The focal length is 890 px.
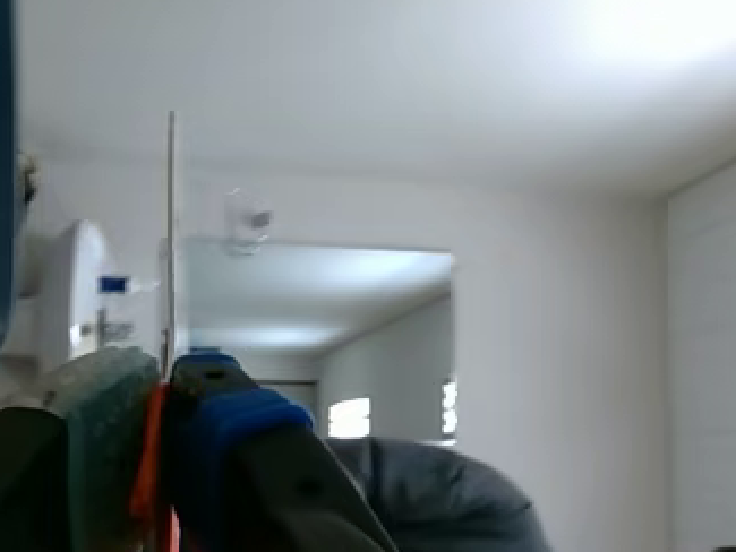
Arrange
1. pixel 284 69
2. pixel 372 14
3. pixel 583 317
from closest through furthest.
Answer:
pixel 372 14 < pixel 284 69 < pixel 583 317

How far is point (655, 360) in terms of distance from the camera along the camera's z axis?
2.986 meters

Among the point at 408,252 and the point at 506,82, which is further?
the point at 408,252

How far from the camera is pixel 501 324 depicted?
2915 mm

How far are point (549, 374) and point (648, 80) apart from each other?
1.024 m

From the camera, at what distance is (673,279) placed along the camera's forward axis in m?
2.995

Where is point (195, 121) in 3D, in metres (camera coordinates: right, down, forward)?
(-0.474, -0.425, 2.446)

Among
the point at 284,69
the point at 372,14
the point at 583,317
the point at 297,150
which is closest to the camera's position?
the point at 372,14

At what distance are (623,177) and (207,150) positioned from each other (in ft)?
4.239

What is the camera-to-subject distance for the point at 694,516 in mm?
2782

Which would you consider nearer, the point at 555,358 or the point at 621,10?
the point at 621,10

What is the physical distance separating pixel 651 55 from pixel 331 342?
1838 millimetres

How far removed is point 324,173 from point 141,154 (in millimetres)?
577

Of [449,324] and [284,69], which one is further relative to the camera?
[449,324]

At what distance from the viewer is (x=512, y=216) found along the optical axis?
298.9 centimetres

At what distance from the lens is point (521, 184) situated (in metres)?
2.966

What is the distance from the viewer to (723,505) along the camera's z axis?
2666mm

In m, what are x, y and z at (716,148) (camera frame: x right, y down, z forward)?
(0.974, -0.354, 2.687)

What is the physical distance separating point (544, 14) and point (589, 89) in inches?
15.78

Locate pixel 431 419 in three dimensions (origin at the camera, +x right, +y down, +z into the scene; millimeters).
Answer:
(207, 481, 2984)

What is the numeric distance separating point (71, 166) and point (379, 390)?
1469 mm

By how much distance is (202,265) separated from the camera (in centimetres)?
292.5

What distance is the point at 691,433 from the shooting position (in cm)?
283.4
